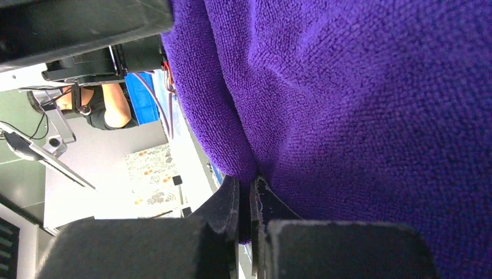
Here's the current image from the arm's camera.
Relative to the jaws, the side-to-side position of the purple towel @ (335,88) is 2.8 cm to the right.
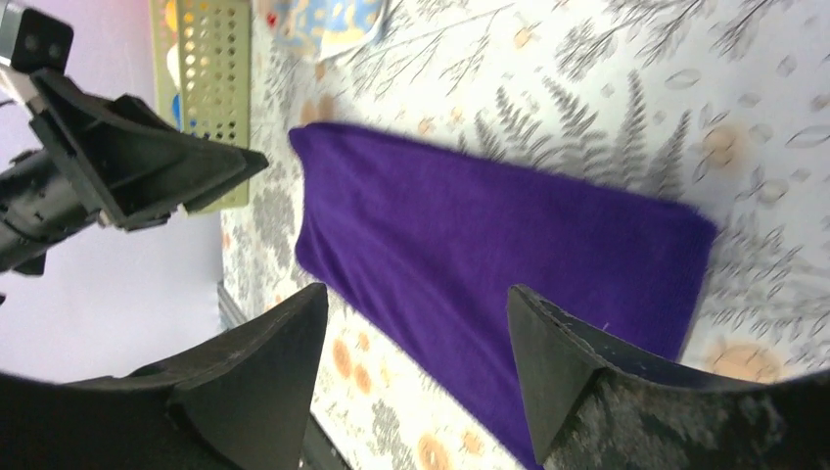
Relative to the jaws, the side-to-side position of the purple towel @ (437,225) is 1.2 cm to the right.
